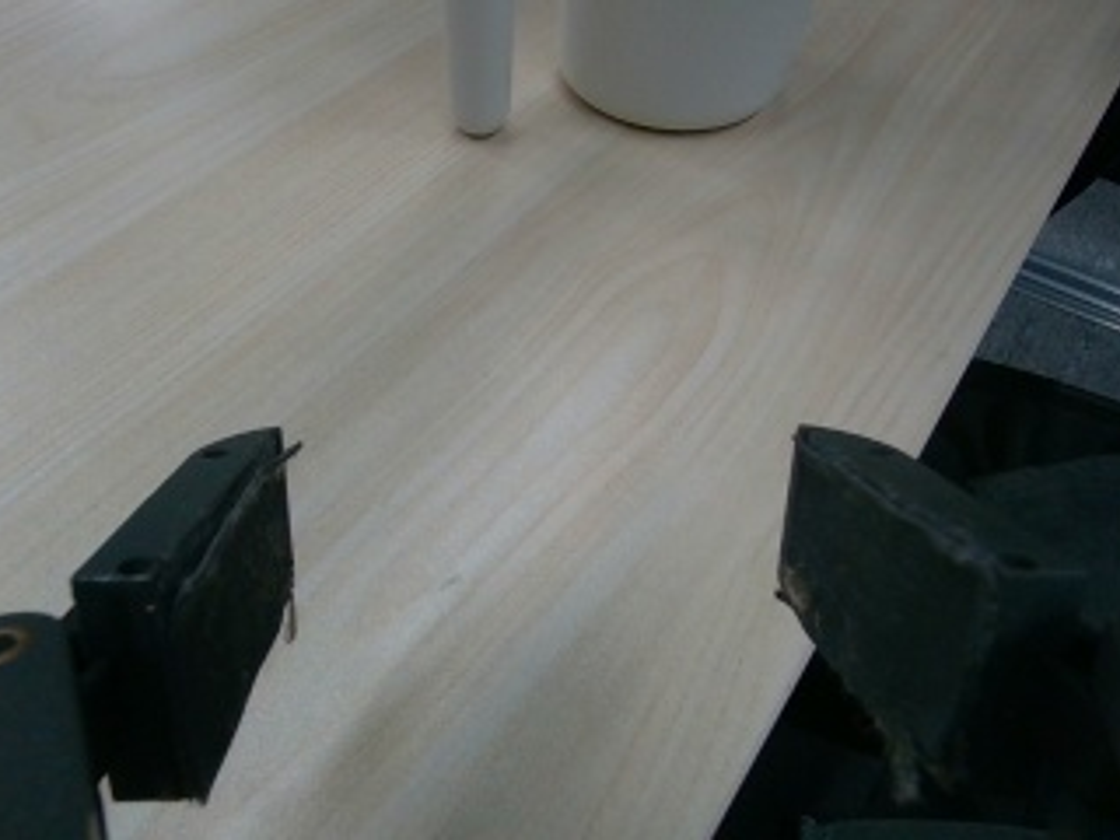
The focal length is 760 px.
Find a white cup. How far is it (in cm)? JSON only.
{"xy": [684, 61], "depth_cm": 20.6}
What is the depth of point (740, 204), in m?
0.205
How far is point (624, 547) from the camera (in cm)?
14.6
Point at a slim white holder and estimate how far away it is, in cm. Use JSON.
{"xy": [477, 68], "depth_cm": 20.9}
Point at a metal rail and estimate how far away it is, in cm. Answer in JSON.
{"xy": [1118, 299], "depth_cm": 101.9}
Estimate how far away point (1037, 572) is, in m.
0.064
